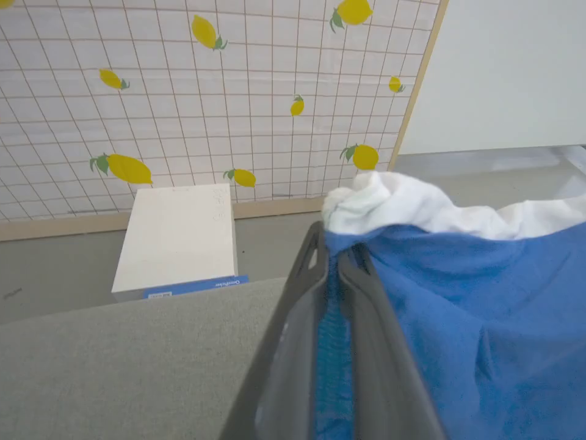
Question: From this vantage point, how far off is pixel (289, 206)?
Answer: 35.1 in

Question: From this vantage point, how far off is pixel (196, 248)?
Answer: 25.3 in

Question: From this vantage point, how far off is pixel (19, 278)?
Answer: 29.1 in

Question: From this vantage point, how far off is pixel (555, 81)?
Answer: 37.1 in

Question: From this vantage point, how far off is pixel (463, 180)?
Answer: 43.4 in

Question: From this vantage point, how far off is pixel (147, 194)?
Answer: 29.4 in

